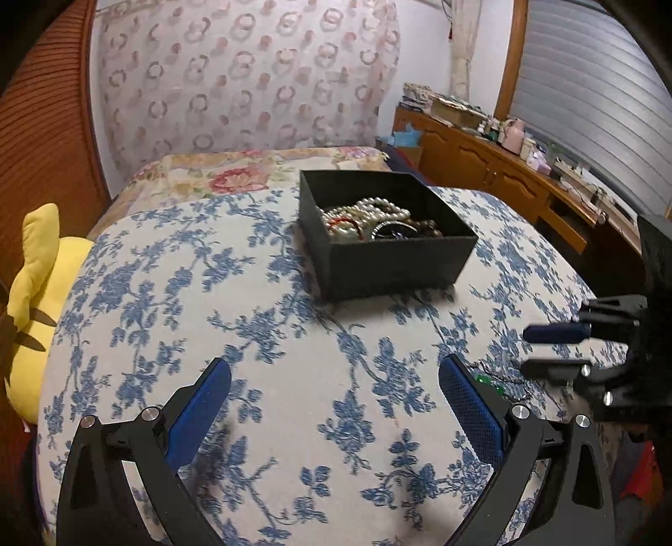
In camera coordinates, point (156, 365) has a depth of 14.1 centimetres.
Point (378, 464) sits 11.9 centimetres from the camera.
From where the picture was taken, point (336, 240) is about 22.7 centimetres away.
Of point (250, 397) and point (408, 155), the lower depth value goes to point (250, 397).
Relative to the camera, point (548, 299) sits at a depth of 23.4 centimetres.
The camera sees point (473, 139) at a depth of 125.8 centimetres.
